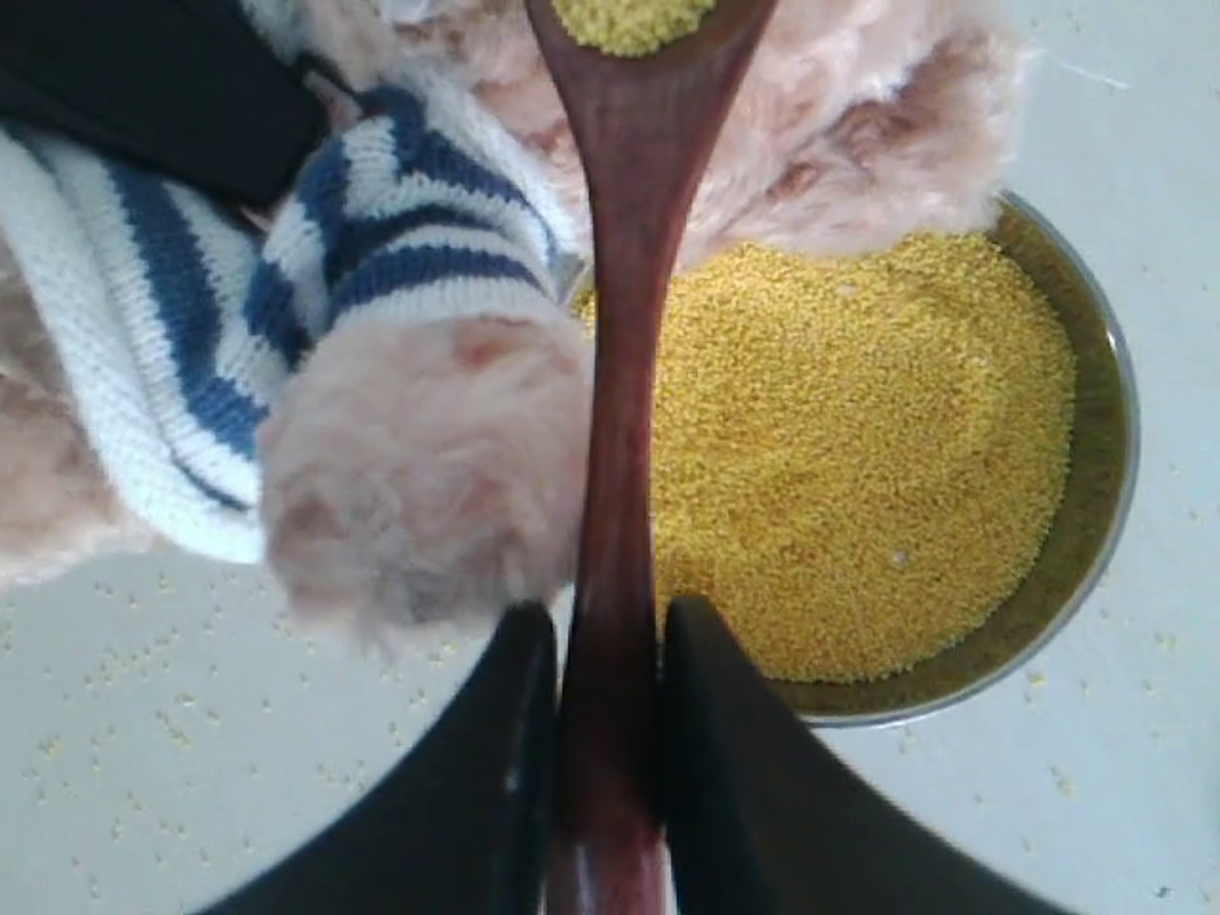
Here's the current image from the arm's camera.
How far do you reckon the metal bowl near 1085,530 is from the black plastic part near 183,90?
around 20.7 centimeters
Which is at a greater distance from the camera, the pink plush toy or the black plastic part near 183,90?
the black plastic part
